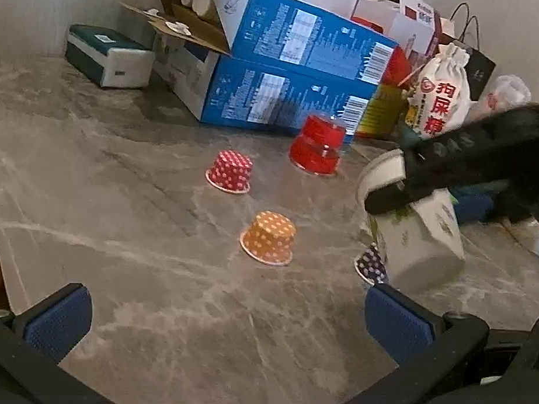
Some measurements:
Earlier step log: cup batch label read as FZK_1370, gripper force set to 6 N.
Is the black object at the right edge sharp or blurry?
Blurry
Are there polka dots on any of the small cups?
Yes, there are
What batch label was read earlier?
FZK_1370
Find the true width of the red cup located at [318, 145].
I'd estimate 63 millimetres.
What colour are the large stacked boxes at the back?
Blue
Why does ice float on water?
Ice is less dense than liquid water, so it floats.
